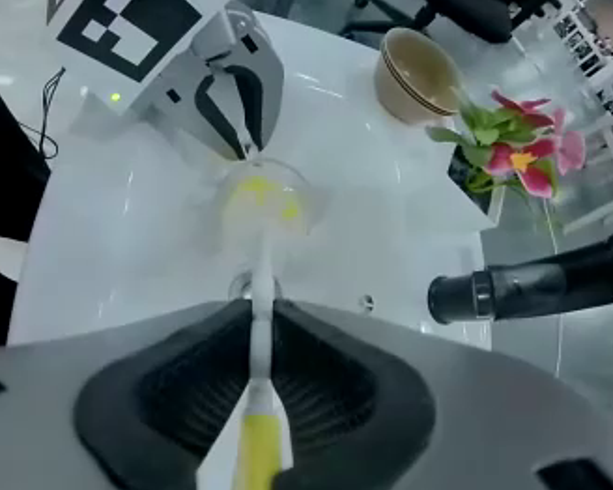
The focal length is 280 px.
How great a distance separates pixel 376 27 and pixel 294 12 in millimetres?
384

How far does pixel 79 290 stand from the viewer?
0.161m

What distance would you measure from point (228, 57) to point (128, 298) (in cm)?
17.9

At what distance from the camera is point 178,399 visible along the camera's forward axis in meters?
0.071

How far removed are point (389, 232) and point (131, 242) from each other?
21.9cm

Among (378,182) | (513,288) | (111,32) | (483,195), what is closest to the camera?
(111,32)

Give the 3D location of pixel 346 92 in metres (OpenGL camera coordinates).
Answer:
(0.048, 0.163, -0.278)

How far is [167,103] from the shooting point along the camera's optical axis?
15.8cm

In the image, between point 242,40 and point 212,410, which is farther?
point 242,40

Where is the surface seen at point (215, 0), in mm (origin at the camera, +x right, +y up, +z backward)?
(-40, 109, -92)

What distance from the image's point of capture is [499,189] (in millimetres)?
232

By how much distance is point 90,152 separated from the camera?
16.9 centimetres

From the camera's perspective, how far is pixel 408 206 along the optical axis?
27.9 centimetres

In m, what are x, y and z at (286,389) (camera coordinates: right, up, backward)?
(-0.006, -0.057, -0.111)

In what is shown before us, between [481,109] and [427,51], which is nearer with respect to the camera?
[481,109]

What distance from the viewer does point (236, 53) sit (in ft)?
0.491

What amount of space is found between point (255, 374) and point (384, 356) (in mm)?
61

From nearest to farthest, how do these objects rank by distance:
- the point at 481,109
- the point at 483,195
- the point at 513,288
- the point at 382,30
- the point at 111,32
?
the point at 111,32 < the point at 513,288 < the point at 481,109 < the point at 483,195 < the point at 382,30

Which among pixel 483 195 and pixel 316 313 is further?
pixel 483 195

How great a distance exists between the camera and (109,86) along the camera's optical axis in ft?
0.326

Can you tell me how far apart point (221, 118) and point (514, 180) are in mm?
241

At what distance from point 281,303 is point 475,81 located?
198.5 centimetres

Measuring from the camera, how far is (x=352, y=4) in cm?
110.4
